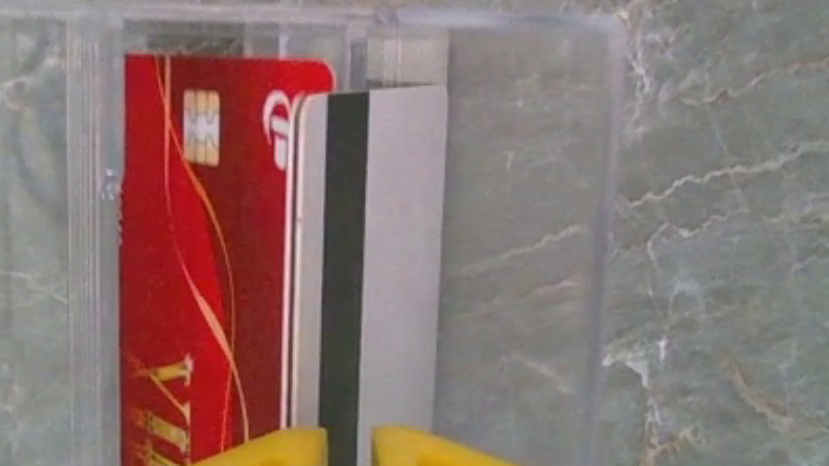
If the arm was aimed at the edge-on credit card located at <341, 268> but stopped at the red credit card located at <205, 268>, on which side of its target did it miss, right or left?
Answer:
left
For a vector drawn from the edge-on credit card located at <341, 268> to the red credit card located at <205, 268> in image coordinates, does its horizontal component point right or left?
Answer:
left
